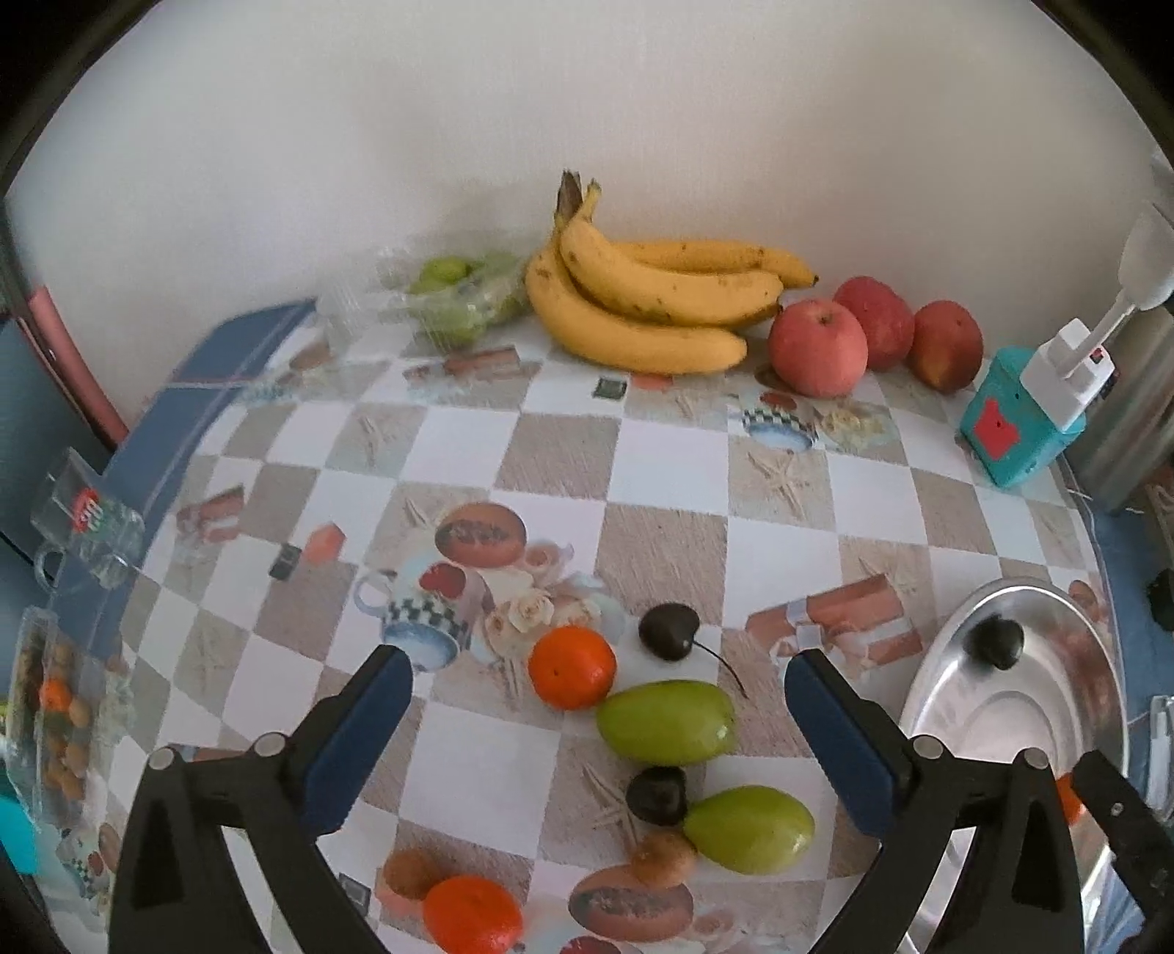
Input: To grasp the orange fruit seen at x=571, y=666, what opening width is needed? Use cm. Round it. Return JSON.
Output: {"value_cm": 4}
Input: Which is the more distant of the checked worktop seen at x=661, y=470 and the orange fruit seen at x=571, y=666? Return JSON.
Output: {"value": "checked worktop"}
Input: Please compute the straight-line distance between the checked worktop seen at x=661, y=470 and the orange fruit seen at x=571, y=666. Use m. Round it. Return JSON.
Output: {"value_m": 0.13}
